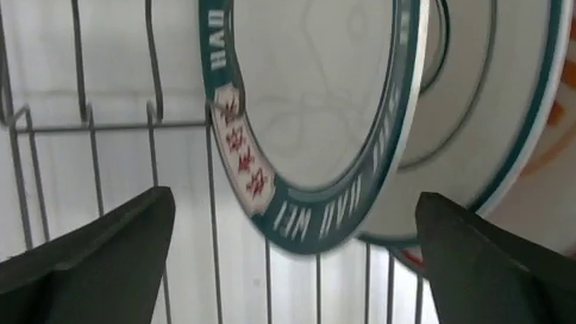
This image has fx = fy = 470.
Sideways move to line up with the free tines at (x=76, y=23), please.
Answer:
11.8 cm to the left
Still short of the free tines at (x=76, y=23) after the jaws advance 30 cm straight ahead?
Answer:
no
